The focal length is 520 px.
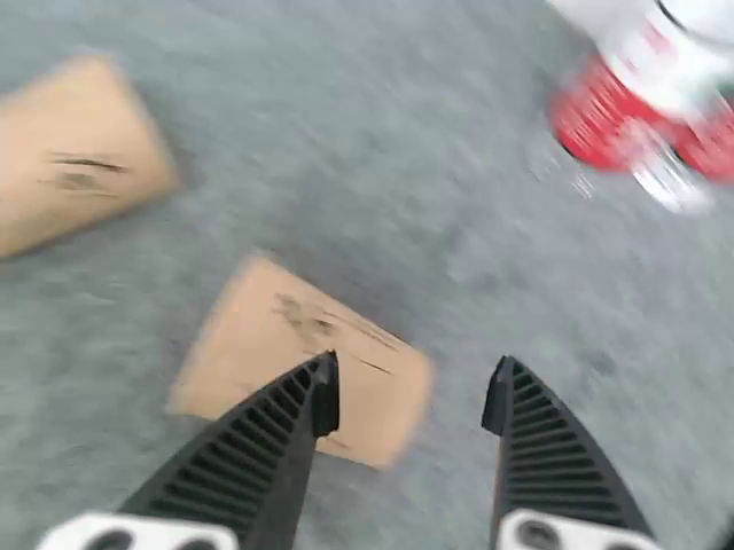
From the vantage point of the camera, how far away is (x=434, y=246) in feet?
0.952

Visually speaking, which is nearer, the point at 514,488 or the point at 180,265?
the point at 514,488

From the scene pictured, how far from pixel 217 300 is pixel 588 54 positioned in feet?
1.043

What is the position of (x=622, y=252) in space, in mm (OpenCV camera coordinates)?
(149, -14, 319)

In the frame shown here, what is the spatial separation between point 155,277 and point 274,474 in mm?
187

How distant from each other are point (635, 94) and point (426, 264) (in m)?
0.142

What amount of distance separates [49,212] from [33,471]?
10.7cm

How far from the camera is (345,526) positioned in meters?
0.227

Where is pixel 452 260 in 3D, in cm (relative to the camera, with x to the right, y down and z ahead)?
(4.1, -0.8, 28.9)

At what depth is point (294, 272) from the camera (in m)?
0.267

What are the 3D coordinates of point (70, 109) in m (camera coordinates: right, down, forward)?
(-0.123, -0.066, 0.206)

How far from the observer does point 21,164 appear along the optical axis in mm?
204

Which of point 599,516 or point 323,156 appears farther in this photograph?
point 323,156

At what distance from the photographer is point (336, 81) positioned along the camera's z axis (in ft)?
1.051

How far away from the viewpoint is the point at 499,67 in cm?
35.6

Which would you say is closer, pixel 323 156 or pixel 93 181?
pixel 93 181

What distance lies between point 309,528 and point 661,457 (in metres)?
0.187

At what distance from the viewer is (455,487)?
24.4 centimetres

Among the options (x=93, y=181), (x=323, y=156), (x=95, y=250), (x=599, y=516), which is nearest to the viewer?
(x=599, y=516)

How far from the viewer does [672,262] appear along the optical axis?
1.067ft

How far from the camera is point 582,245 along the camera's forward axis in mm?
314

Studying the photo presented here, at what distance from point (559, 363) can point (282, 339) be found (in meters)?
0.165

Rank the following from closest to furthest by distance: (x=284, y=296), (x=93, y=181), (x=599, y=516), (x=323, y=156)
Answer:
1. (x=599, y=516)
2. (x=284, y=296)
3. (x=93, y=181)
4. (x=323, y=156)
